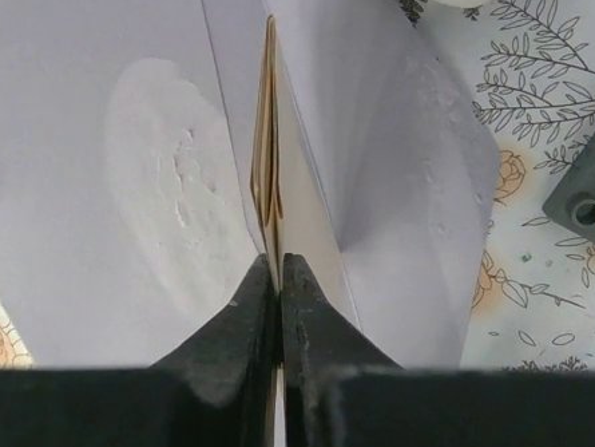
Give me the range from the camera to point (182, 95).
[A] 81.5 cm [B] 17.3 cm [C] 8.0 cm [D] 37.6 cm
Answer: [B] 17.3 cm
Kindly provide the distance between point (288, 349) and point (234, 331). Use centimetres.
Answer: 1.0 cm.
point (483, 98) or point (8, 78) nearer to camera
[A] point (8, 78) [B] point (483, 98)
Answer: [A] point (8, 78)
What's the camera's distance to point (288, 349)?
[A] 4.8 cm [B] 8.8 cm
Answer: [B] 8.8 cm
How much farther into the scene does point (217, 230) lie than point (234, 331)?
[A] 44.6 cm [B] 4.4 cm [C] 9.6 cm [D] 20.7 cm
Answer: [C] 9.6 cm
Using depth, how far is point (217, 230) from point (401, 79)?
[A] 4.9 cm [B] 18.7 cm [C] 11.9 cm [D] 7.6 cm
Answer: [D] 7.6 cm
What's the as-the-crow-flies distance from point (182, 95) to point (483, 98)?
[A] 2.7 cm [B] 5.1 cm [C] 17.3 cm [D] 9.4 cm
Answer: [D] 9.4 cm
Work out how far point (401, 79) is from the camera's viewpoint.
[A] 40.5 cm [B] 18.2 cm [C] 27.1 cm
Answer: [B] 18.2 cm
